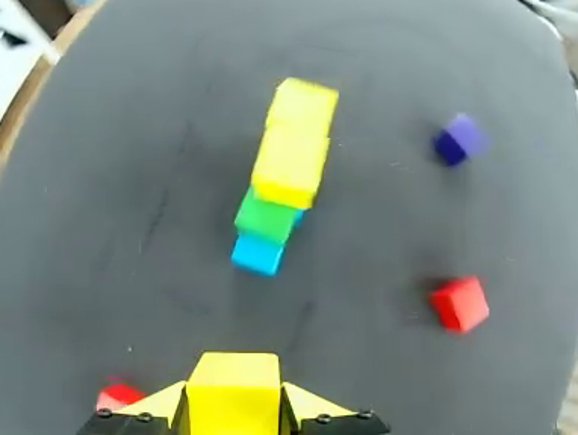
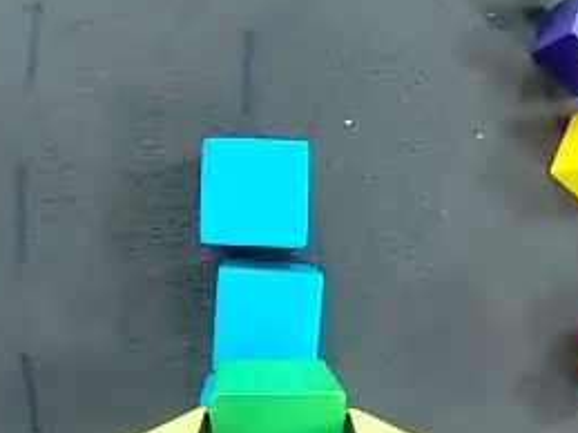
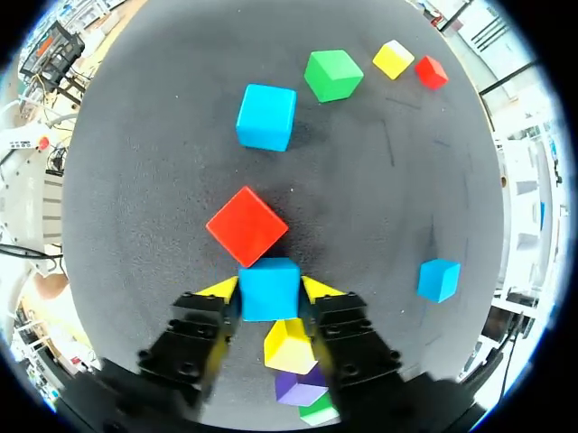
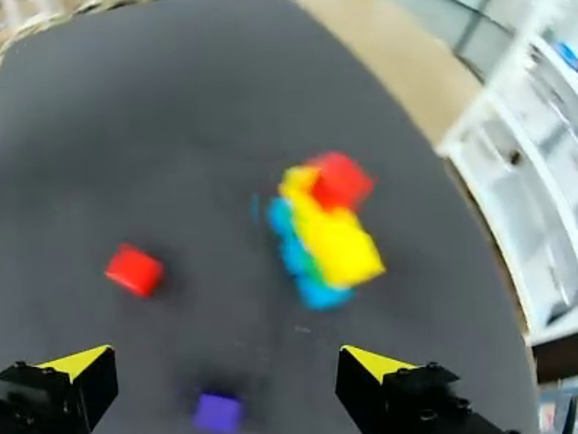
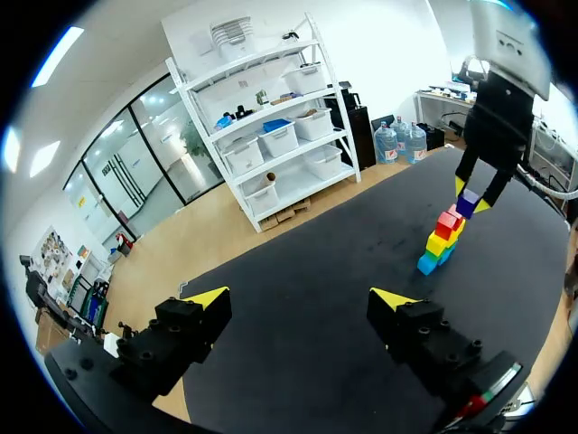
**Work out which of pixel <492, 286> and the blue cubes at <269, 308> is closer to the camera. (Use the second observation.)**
The blue cubes at <269, 308>, by the look of it.

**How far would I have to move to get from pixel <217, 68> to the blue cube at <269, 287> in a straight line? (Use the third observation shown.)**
Just about 16.8 centimeters.

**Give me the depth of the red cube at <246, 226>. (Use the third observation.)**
I'd estimate 8.9 centimeters.

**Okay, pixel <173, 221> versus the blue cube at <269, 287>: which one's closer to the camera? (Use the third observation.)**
The blue cube at <269, 287> is in front.

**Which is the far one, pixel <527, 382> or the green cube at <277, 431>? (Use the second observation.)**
I'd go with pixel <527, 382>.

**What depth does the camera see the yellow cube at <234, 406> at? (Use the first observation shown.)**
Roughly 8.8 centimeters from the viewpoint.

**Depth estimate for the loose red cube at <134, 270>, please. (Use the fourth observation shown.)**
22.5 centimeters, roughly.

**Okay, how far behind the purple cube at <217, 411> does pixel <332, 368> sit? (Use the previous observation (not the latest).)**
It's 6.6 centimeters farther away.

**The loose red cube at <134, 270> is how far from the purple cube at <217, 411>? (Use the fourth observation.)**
About 13.1 centimeters, straight-line.

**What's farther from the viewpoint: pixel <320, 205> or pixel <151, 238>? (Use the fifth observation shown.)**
pixel <151, 238>

